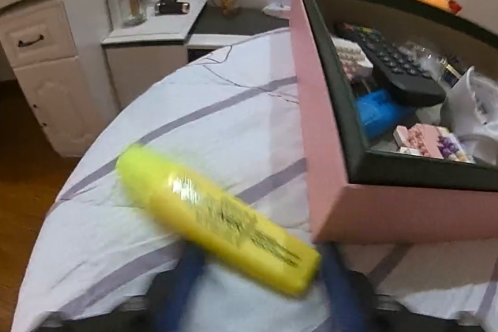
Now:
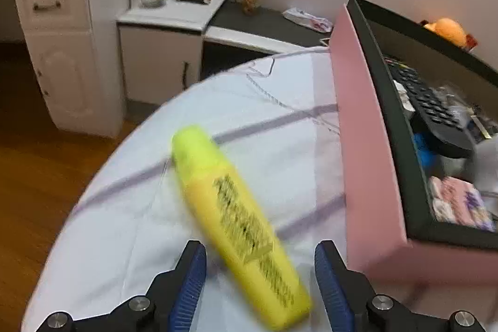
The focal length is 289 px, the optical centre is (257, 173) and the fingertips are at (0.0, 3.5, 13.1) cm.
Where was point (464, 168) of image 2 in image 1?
[441, 116]
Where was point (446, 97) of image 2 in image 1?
[414, 52]
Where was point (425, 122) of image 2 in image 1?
[385, 75]
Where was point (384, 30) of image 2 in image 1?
out of view
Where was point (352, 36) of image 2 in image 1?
[301, 8]
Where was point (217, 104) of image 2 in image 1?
[173, 95]
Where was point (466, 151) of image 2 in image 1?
[436, 97]
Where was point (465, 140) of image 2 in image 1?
[435, 87]
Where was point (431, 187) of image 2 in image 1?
[396, 136]
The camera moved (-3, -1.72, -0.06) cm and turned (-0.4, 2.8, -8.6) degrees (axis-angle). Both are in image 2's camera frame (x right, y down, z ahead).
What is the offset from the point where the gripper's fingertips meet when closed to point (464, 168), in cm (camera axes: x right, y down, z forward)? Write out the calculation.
In image 1: (441, 116)
Lens distortion: too large to triangulate
Depth by eye: about 16.8 cm
Right of the camera: about 14.9 cm
Down from the camera: about -0.4 cm
From the fingertips = (right, down, depth) - fingertips = (14.9, -0.4, 16.8) - (0.0, 3.5, 13.1) = (14.9, -3.9, 3.7) cm
Would closing now pinch that exact spot? no
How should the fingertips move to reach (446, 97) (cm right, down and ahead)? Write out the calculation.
In image 1: (414, 52)
Lens distortion: too large to triangulate
Depth by eye: about 20.7 cm
Right of the camera: about 16.6 cm
Down from the camera: about -6.6 cm
From the fingertips = (right, down, depth) - fingertips = (16.6, -6.6, 20.7) - (0.0, 3.5, 13.1) = (16.6, -10.1, 7.6) cm
Would closing now pinch that exact spot? no
